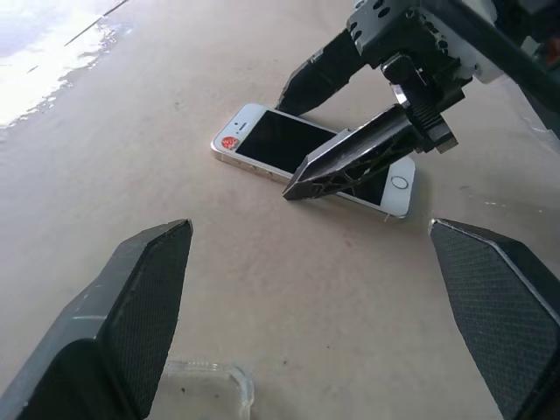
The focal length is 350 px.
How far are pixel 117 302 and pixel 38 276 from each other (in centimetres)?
9.9

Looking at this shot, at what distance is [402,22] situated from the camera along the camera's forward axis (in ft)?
0.452

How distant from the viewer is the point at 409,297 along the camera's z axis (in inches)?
6.12

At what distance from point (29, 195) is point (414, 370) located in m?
0.187

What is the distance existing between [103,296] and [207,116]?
175 millimetres

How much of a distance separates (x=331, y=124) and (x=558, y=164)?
0.537 ft

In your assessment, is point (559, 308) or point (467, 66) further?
point (467, 66)

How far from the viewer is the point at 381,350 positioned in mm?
137

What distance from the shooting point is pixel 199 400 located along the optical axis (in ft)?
0.374

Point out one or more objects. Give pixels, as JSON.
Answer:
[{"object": "clear plastic phone case", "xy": [206, 385]}]

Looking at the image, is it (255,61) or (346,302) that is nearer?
(346,302)

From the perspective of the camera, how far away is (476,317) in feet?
0.258

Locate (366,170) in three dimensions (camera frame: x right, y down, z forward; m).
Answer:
(0.042, -0.020, 0.168)

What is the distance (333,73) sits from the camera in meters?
0.214

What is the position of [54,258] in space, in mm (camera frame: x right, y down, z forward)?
(-93, 19, 140)

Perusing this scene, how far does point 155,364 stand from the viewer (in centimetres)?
7.1

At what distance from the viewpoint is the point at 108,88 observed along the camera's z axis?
0.727ft

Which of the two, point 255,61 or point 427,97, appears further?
point 255,61
